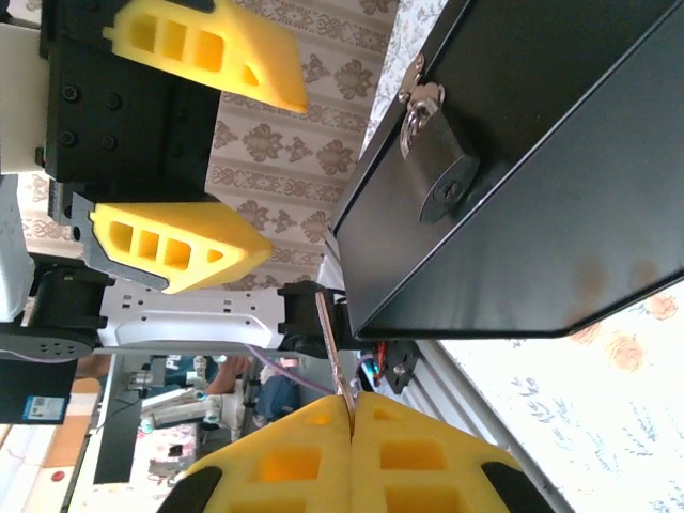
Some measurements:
Question: Now find how far the padlock at column 438, row 160 is from point column 146, row 480.
Answer: 3951 mm

Question: Does point column 624, row 233 appear closer to the camera than the padlock at column 438, row 160 in this picture?
Answer: No

Question: How much is the distance from point column 624, row 233 to point column 73, row 447?
Answer: 6214 mm

Question: How far is point column 124, row 252 away from point column 105, row 43?
Answer: 71 mm

Question: Let me check the distance from point column 654, row 123 to point column 115, row 196.
Answer: 190 mm

Question: please estimate depth for point column 105, row 43
Answer: 132 mm

Question: Guess how far point column 73, row 447 is from the lens.
Answer: 4892 mm

